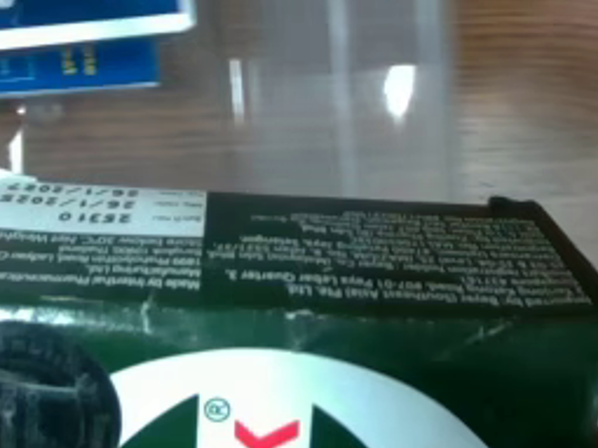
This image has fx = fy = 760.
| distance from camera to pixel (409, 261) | 76 mm |
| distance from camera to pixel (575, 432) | 74 mm |
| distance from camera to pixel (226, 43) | 217 mm |
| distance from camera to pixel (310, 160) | 230 mm |
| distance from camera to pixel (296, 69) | 225 mm |
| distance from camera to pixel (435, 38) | 239 mm |
